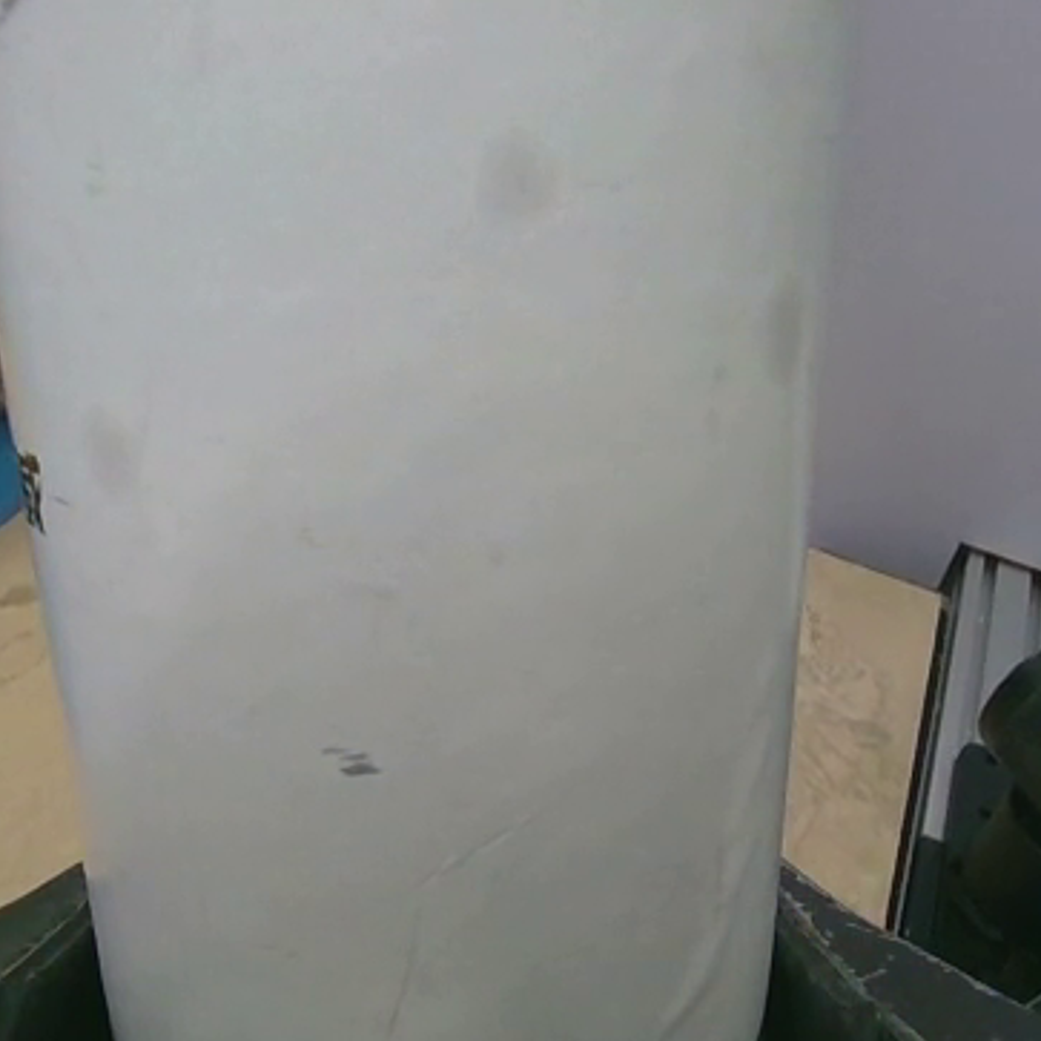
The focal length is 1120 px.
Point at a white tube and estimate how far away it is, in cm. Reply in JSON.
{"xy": [405, 288], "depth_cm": 6.1}
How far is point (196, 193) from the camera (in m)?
0.060
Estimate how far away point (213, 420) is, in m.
0.065
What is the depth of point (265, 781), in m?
0.072
